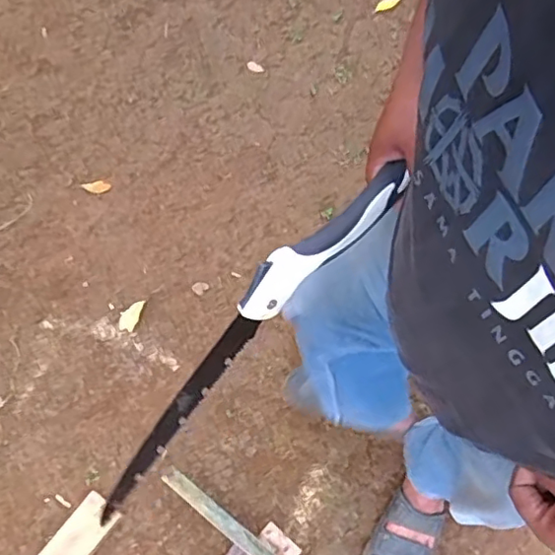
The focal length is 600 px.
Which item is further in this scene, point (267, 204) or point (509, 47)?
point (267, 204)

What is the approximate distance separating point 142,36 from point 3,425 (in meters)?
1.24

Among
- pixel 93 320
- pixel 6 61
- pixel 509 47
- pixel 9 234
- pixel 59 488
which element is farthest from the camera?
pixel 6 61

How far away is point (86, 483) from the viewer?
4.190 feet

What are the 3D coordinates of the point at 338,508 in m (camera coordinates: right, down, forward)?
(0.129, 0.488, 1.224)

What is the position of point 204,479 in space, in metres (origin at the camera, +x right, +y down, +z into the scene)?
(-0.156, 0.432, 1.253)

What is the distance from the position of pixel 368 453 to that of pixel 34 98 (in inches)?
55.24

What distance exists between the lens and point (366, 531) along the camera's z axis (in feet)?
3.94

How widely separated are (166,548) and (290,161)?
1.03 meters

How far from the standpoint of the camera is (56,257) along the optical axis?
1553 millimetres

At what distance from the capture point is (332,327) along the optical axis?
2.560ft

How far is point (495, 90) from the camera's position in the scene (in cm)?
24.0

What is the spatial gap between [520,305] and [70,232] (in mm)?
1473

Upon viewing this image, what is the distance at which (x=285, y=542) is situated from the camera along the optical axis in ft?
3.79

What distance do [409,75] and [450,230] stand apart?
283mm

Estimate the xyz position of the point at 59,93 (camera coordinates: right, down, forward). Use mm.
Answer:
(-643, -542, 1839)

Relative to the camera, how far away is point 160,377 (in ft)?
4.51

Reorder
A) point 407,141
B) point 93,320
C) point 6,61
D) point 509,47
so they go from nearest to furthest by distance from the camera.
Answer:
point 509,47, point 407,141, point 93,320, point 6,61

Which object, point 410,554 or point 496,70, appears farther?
point 410,554

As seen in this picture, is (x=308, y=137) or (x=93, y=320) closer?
(x=93, y=320)

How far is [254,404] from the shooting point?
4.417 feet

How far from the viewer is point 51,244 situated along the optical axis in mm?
1573

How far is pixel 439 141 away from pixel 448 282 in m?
0.08
